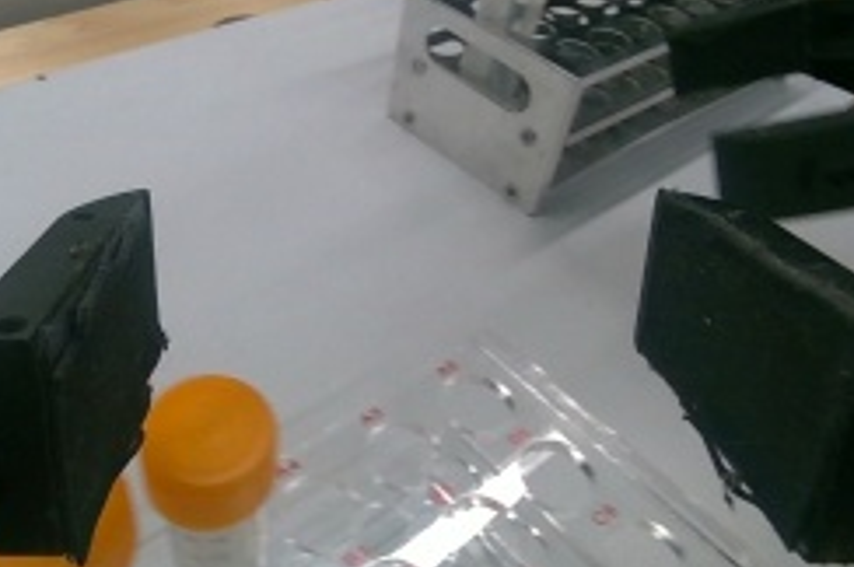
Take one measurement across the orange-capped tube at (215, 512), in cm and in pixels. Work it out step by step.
True size ≈ 1.6 cm
Endpoints: (156, 506), (261, 518)
Size in pixels = √((261 - 156)² + (518 - 506)²) = 106 px
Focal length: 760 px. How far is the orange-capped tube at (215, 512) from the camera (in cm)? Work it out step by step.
Distance = focal length × true size / size in pixels = 760 × 1.6 / 106 = 11.5 cm
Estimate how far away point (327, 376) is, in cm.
27.3
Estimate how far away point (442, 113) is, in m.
0.37
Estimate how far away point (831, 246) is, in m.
0.35
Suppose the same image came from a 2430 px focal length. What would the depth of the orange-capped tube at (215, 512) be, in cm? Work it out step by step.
Distance = focal length × true size / size in pixels = 2430 × 1.6 / 106 = 36.7 cm
